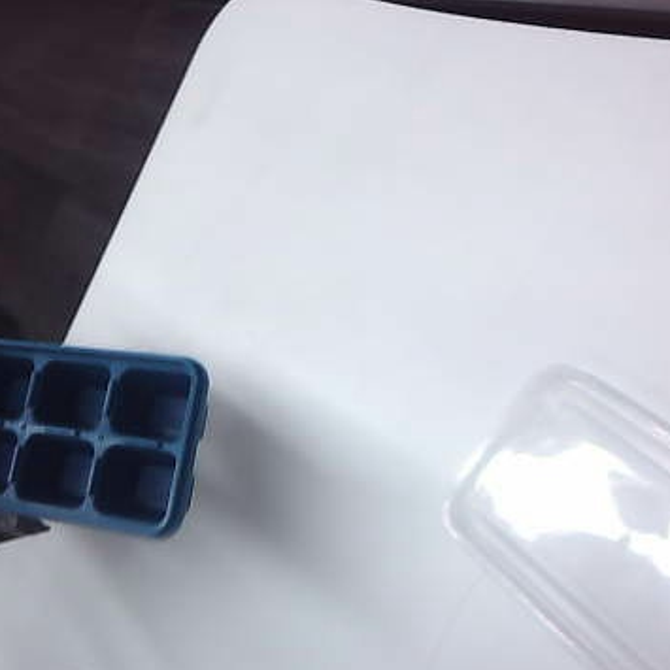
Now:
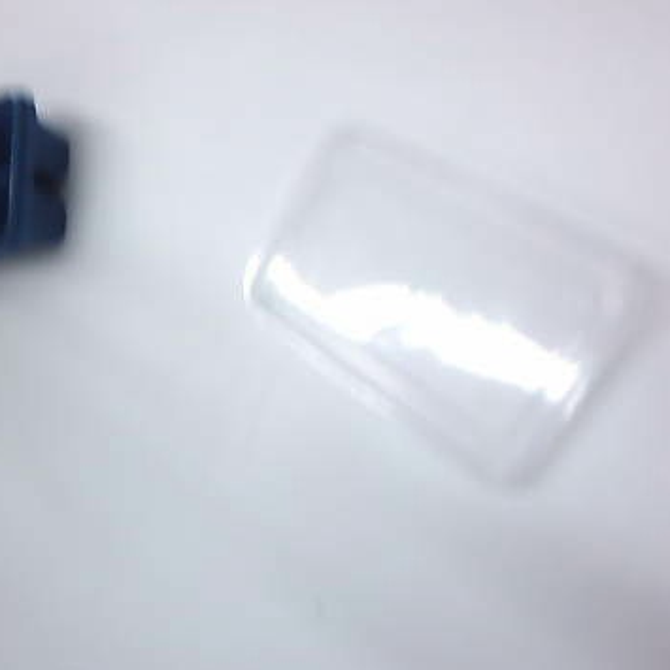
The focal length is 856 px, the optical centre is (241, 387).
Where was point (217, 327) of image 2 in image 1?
[411, 542]
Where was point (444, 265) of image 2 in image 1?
[653, 526]
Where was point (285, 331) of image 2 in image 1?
[481, 559]
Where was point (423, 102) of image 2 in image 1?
[638, 366]
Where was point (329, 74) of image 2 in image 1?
[543, 323]
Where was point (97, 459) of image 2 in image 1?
[277, 647]
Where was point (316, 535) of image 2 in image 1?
out of view
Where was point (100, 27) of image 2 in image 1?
[323, 246]
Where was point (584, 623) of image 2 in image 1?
out of view
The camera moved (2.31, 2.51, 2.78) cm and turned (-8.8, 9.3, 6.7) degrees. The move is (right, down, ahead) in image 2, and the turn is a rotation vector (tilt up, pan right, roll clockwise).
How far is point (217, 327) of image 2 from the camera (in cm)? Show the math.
Match in image 1: (411, 542)
Lens distortion: small
Corrected for the turn = (411, 542) rotated by (8.8, -9.3, -6.7) degrees = (277, 395)
Shift in y = 395 - 327 = 68 px
Pixels from centre = 395 - 387 = 8 px
Depth = (focal length × move down - pixels from centre × move ahead) / shift = (856 × 2.51 - 8 × 2.78) / 68 = (2148.56 - 22.24) / 68 = 2126.32 / 68 = 31.3 cm
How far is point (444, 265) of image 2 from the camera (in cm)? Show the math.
Match in image 1: (653, 526)
Lens distortion: small
Corrected for the turn = (653, 526) rotated by (8.8, -9.3, -6.7) degrees = (495, 351)
Shift in y = 351 - 265 = 86 px
Pixels from centre = 351 - 387 = -36 px
Depth = (focal length × move down - pixels from centre × move ahead) / shift = (856 × 2.51 - (-36) × 2.78) / 86 = (2148.56 - (-100.08)) / 86 = 2248.64 / 86 = 26.1 cm
